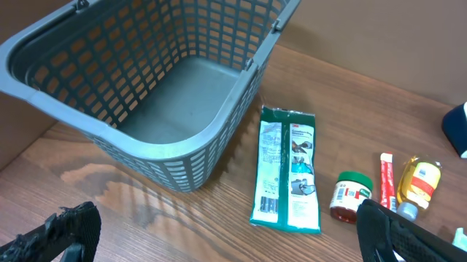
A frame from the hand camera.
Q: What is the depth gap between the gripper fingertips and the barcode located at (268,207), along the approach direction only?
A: around 11.1 in
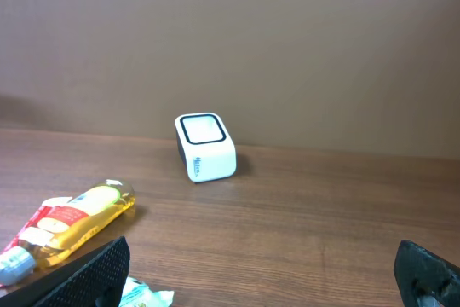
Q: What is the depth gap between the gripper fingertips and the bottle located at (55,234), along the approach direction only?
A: around 6.4 in
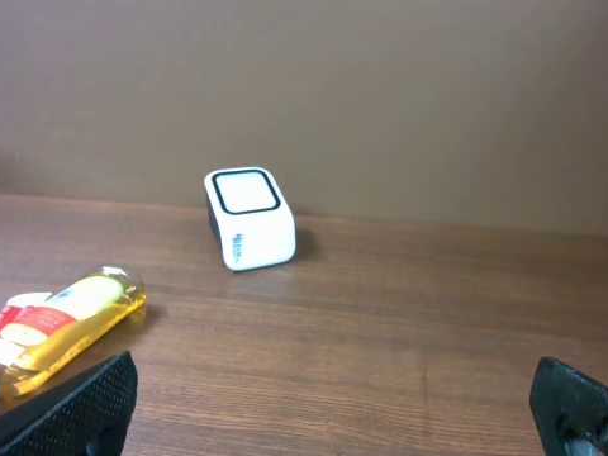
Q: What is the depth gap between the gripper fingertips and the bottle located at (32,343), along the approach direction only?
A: around 6.6 in
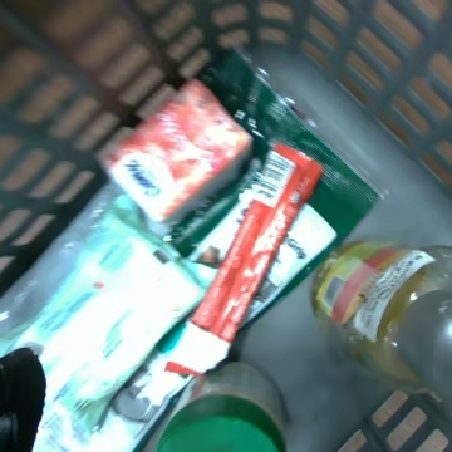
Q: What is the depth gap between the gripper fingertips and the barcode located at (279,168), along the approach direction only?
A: around 6.6 in
